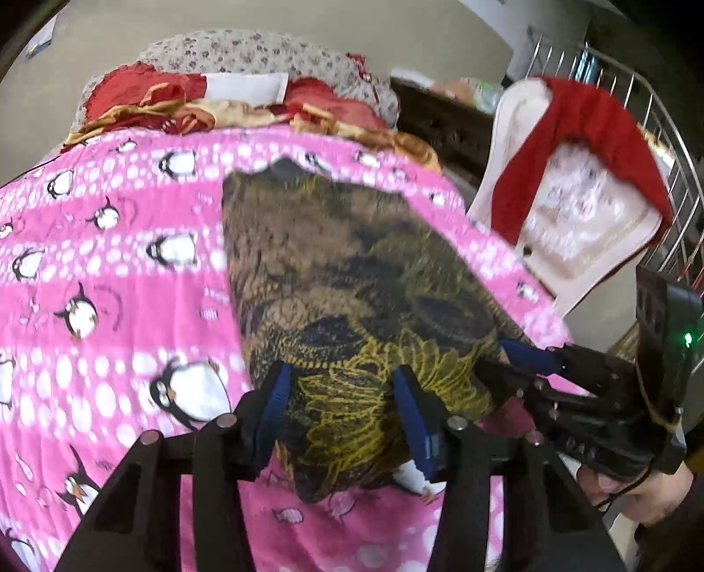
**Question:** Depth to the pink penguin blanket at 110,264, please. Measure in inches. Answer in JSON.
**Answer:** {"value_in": 6.8}

